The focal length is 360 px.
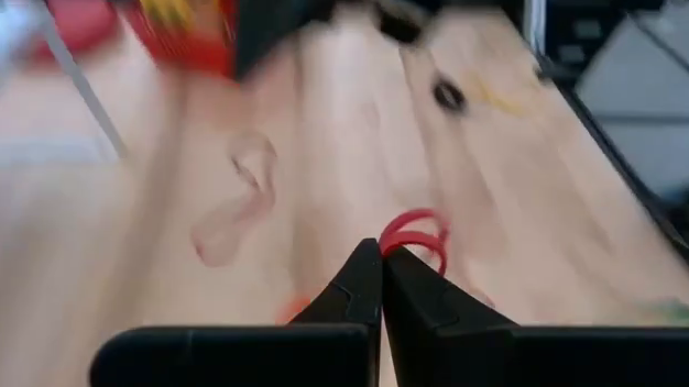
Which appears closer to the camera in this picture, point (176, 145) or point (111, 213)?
point (111, 213)

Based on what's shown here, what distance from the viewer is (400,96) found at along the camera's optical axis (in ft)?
1.41

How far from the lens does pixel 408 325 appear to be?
0.233 ft

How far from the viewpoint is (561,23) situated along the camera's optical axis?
0.59 metres

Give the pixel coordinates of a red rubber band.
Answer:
(417, 234)

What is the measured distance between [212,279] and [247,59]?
0.17 m

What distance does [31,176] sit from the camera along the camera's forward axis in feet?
1.10

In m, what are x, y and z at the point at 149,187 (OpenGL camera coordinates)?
(-0.181, 0.006, -0.331)

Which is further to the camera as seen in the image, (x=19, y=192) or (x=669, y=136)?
(x=669, y=136)

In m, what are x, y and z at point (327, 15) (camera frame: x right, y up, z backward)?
(-0.010, 0.105, -0.211)

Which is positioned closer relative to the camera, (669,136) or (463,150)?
(463,150)

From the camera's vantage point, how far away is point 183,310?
26.2 centimetres

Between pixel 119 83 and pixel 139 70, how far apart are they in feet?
0.10

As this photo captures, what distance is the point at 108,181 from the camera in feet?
1.09

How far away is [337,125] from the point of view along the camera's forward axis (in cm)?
39.2

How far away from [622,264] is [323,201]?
10.42 inches

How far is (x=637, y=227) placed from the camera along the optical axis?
324 millimetres

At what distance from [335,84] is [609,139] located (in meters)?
0.32
